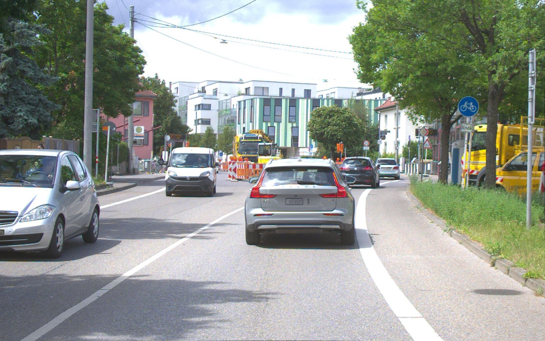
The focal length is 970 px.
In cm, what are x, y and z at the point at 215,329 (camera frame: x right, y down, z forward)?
(-48, 142, 856)

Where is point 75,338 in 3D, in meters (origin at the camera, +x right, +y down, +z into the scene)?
(-1.62, 1.41, 8.07)

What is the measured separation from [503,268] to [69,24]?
39.0 metres

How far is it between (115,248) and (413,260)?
4.91 meters

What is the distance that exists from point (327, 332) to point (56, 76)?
37.8 metres

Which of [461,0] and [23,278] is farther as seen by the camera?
[461,0]

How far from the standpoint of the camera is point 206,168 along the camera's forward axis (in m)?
36.4

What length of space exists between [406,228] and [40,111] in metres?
27.3

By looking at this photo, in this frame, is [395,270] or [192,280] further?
[395,270]

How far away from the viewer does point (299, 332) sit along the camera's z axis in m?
8.42

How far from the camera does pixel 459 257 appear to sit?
48.5 ft

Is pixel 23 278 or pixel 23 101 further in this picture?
pixel 23 101

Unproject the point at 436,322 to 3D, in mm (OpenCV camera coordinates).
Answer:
(1539, 1432, 9020)

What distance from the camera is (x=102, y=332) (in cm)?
827

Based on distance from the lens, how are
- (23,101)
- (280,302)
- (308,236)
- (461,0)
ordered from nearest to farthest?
(280,302) < (308,236) < (461,0) < (23,101)

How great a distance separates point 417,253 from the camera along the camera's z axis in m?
15.3

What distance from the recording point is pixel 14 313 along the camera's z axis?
9380mm

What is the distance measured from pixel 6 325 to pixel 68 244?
5809mm

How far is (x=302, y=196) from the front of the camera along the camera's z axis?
50.5 feet

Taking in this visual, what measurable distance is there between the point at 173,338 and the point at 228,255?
7.08 meters

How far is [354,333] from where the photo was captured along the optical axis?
332 inches

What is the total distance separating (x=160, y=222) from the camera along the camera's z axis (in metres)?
22.1

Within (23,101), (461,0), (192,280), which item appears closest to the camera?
(192,280)
